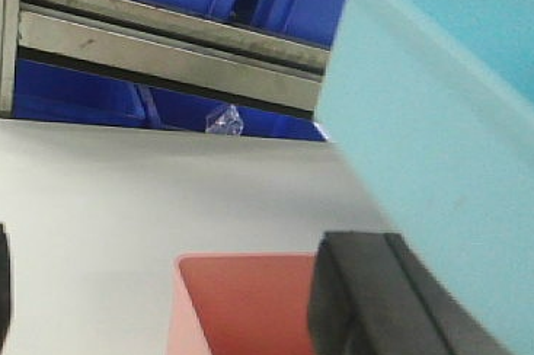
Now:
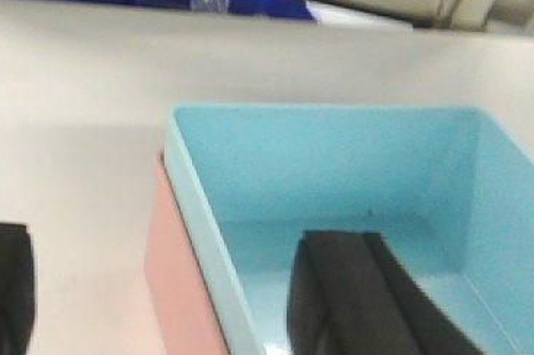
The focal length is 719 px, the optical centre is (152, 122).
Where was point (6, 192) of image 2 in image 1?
[29, 307]
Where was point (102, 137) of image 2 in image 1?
[123, 252]
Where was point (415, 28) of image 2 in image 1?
hidden
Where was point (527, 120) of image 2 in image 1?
out of view
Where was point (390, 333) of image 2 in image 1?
on the gripper
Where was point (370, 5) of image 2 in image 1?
hidden
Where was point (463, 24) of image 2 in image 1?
hidden
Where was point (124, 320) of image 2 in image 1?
out of view
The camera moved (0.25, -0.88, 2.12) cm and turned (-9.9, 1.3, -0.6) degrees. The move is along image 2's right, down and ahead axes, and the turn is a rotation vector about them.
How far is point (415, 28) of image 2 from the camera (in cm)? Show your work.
Match in image 1: hidden, so can't triangulate
Depth ≈ 91.3 cm
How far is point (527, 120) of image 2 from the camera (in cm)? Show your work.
Match in image 1: out of view, so can't triangulate
Depth ≈ 80.5 cm
